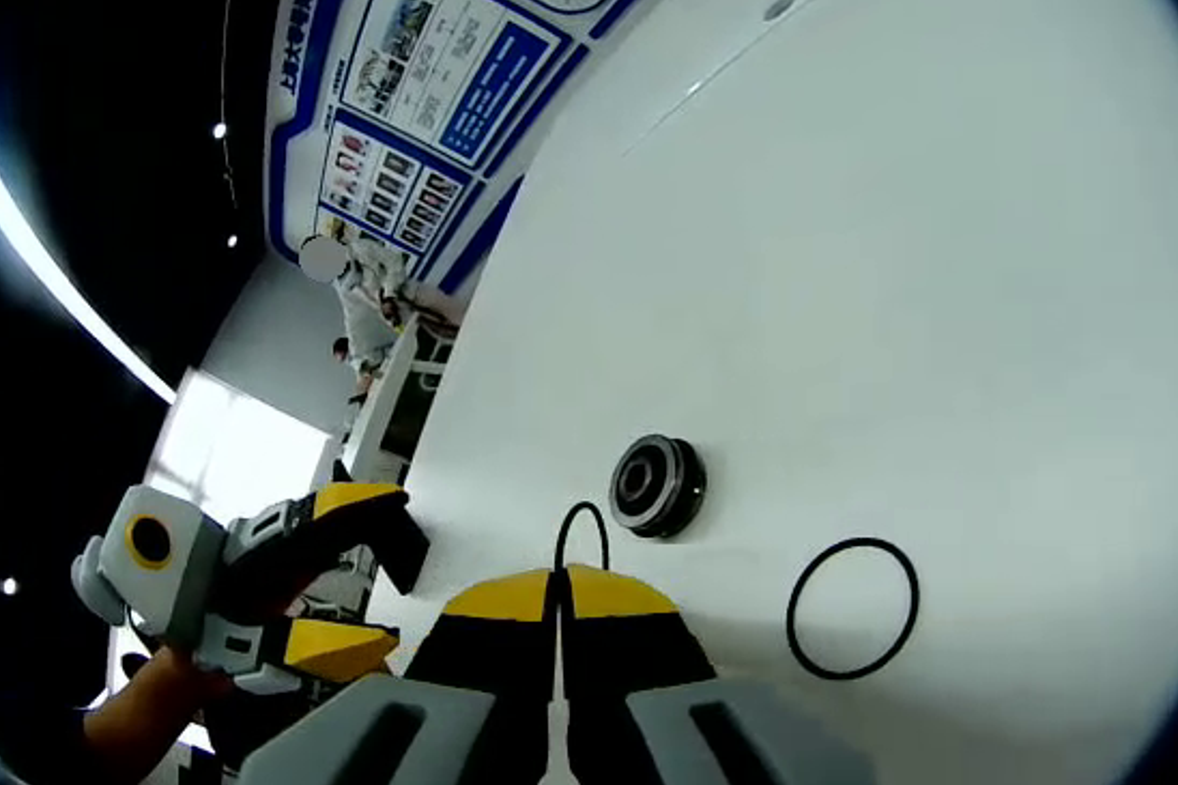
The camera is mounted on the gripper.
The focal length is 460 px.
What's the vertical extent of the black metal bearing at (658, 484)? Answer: 0.8 inches
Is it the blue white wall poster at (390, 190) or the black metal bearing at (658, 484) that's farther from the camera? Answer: The blue white wall poster
